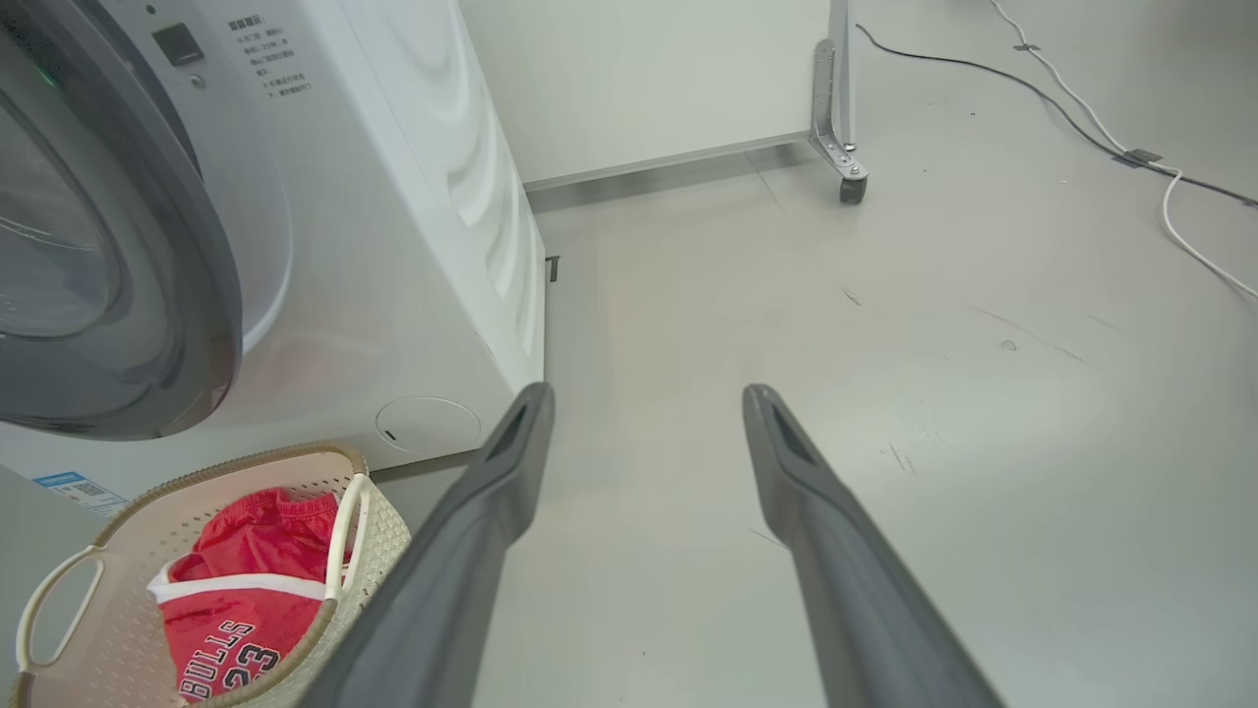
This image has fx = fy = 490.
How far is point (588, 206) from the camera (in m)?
1.00
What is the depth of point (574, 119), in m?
0.86
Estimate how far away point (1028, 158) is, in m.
0.85
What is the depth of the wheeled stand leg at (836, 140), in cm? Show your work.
Actual size ≈ 27.2 cm
Opposite edges: (823, 40), (844, 202)
Size in the image = √((844 - 823)² + (202 - 40)²) = 163 px
Distance from the camera = focal length · actual size / size in the image = 490 · 27.2 / 163 = 81.8 cm
